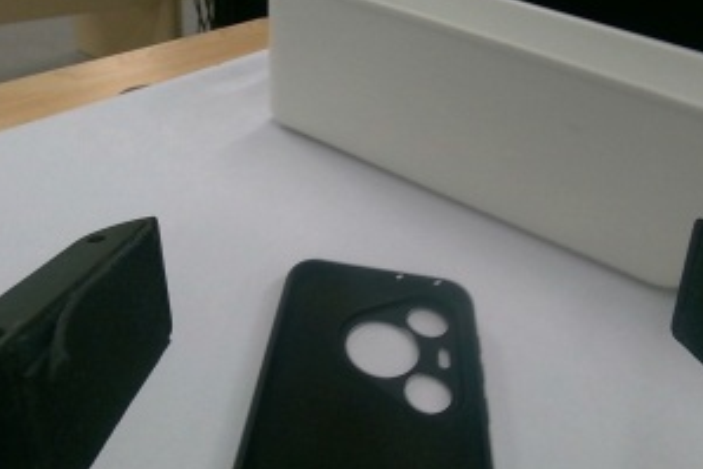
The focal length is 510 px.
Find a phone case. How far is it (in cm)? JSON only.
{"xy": [359, 444], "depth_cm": 16.7}
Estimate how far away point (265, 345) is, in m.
0.19
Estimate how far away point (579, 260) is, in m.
0.27
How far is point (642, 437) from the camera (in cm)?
18.7
